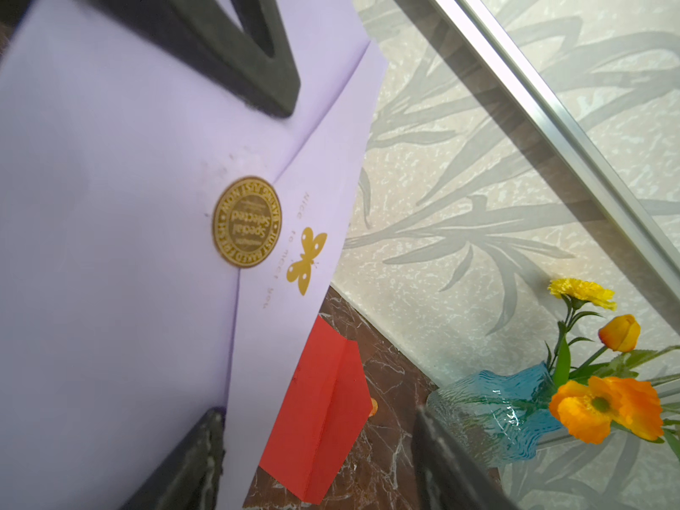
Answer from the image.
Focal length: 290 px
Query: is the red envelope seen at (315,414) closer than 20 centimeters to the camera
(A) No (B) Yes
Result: A
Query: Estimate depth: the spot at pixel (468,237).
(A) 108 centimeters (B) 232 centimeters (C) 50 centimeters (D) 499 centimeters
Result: C
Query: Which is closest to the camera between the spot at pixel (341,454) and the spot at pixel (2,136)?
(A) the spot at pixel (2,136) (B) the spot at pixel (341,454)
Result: A
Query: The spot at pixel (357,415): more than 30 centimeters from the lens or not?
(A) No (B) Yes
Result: B
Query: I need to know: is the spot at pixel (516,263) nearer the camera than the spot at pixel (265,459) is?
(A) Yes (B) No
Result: B
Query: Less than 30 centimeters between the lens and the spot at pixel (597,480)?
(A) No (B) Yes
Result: A
